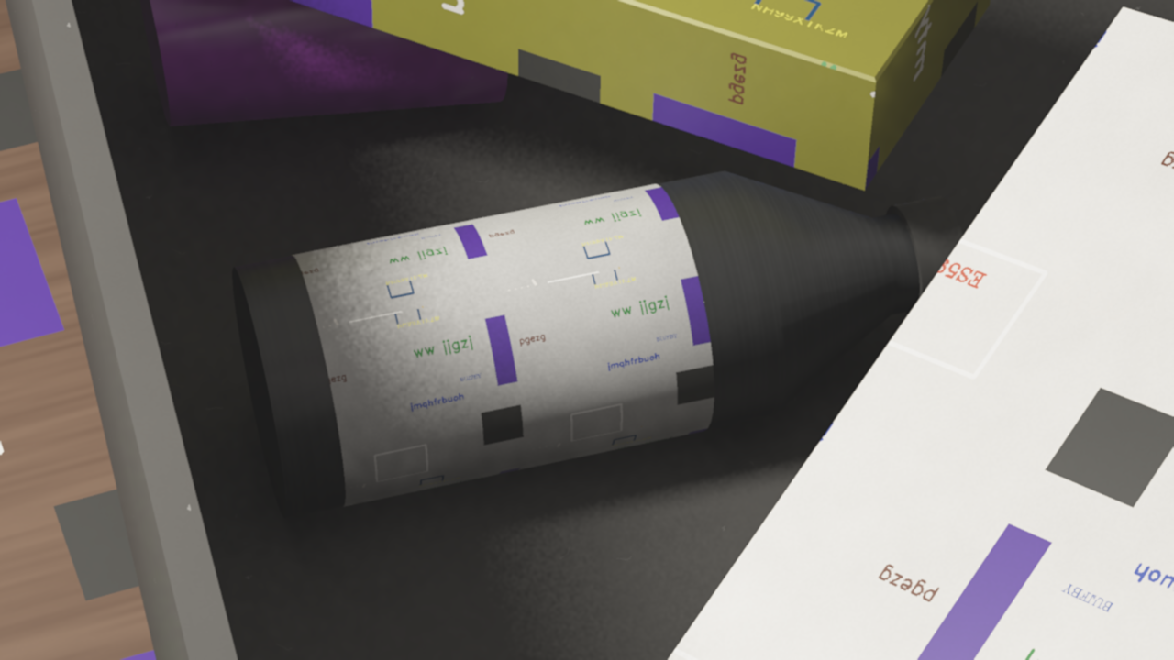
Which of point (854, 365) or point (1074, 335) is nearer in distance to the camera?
point (1074, 335)

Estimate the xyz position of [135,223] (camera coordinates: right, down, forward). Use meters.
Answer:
(-0.127, -0.030, 0.912)

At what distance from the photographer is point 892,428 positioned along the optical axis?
0.75 meters

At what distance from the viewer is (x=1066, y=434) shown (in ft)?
2.39

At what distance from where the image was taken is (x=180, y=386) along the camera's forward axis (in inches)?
34.04

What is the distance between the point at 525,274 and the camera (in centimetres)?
80.0

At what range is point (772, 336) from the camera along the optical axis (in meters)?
0.81

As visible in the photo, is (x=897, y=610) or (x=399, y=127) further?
(x=399, y=127)

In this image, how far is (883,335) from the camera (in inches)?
34.37

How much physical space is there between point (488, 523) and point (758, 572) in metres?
0.10

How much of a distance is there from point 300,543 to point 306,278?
7.1cm

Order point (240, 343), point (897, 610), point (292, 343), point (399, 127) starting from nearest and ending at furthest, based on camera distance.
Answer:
point (897, 610) < point (292, 343) < point (240, 343) < point (399, 127)

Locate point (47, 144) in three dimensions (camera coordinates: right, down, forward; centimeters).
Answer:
(-14.0, -4.8, 83.8)

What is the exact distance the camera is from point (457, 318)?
31.25 inches

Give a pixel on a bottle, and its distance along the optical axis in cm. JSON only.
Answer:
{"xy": [562, 330], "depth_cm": 79.7}

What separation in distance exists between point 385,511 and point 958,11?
197 millimetres

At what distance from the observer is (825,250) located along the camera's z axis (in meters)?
0.82

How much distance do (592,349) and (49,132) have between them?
14.4 cm
